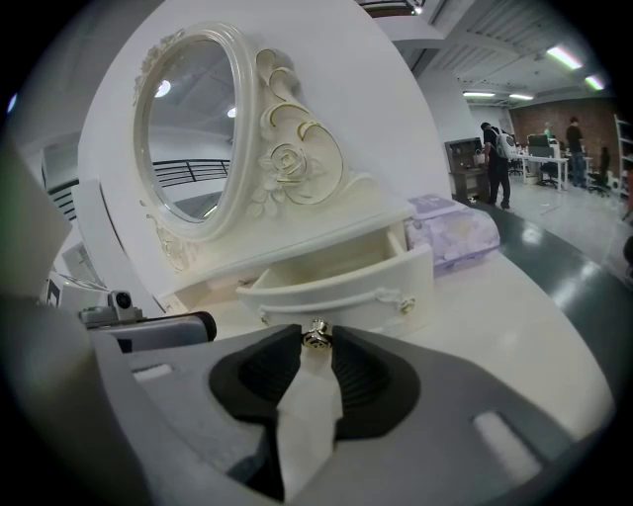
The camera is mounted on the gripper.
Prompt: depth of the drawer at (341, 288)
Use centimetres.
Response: 10.5 centimetres.

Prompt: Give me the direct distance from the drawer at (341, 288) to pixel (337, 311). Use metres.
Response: 0.021 metres.

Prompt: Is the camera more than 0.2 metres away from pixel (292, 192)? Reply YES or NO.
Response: YES.

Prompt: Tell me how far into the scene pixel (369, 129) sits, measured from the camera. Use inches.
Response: 7.8 inches.

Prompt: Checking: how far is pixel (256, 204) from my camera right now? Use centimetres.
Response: 27.7 centimetres.

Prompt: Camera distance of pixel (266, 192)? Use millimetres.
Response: 262 millimetres.

